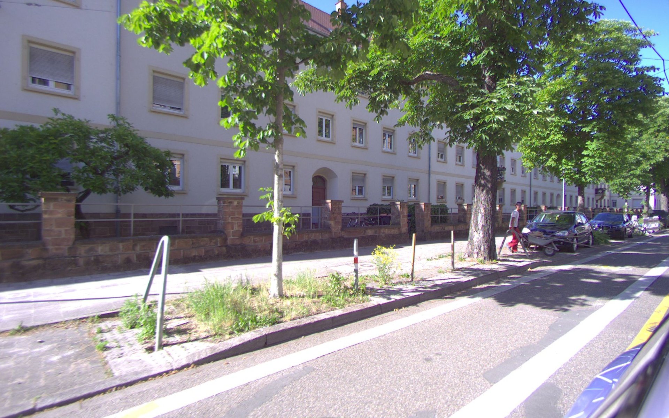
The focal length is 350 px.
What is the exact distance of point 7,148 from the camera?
26.8ft

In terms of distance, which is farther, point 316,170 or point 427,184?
point 427,184

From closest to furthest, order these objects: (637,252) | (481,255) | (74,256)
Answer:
(74,256) → (481,255) → (637,252)

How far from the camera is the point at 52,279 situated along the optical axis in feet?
21.3

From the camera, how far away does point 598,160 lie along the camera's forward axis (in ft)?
53.7

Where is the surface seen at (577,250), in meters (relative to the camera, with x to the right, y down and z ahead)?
(8.90, 1.59, 12.43)

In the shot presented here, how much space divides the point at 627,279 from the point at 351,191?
1393 centimetres

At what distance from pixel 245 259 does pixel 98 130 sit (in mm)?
5812

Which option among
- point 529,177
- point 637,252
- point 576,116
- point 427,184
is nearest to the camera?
point 637,252

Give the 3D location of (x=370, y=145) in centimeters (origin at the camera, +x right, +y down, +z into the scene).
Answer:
(246, -354, 2120)

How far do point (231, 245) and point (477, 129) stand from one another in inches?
268

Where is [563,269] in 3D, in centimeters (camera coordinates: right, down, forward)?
(595, 157, 882)

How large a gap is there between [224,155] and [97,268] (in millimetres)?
8787

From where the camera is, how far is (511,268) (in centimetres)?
824

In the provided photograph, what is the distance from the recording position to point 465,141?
874cm

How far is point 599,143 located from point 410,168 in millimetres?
10637

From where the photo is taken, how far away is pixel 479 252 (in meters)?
9.04

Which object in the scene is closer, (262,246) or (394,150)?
(262,246)

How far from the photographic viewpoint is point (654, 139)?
28.2 meters

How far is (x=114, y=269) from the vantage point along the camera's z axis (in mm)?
7283

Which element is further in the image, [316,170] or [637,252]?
[316,170]

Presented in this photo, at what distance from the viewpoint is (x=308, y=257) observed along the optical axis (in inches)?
377

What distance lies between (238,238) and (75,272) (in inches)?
139
